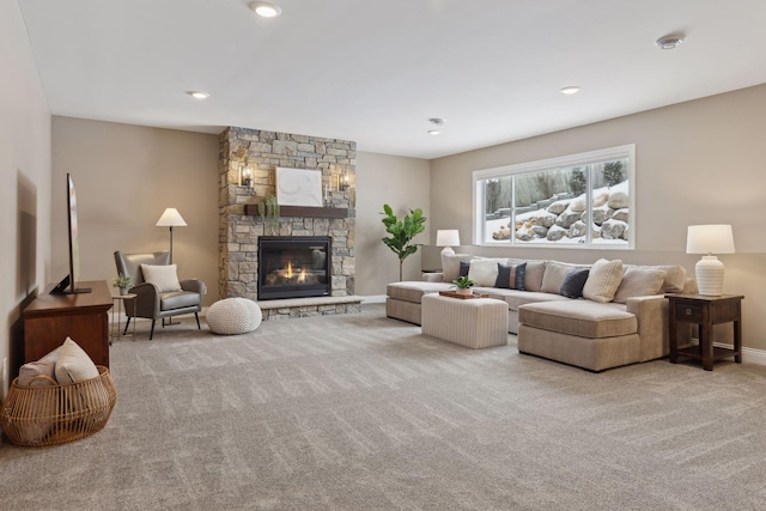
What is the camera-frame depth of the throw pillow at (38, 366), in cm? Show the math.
Edge pixels: (18, 383), (59, 348)
Actual span parallel to the image plane ≈ 28.7 cm
Span in pixels = √((59 - 18)² + (383 - 348)²) = 54 px
Focal length ≈ 480 px
Depth = focal length · actual span / span in pixels = 480 · 28.7 / 54 = 255.1 cm
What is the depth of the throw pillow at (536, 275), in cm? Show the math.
Edge pixels: (536, 260), (532, 291)
Actual span parallel to the image plane ≈ 39.5 cm
Span in pixels = √((536 - 532)² + (291 - 260)²) = 31 px
Depth = focal length · actual span / span in pixels = 480 · 39.5 / 31 = 611.6 cm
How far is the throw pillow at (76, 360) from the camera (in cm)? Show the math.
Edge pixels: (67, 337), (67, 384)
Actual span parallel to the image plane ≈ 25.9 cm
Span in pixels = 384 - 337 = 47 px
Depth = focal length · actual span / span in pixels = 480 · 25.9 / 47 = 264.5 cm
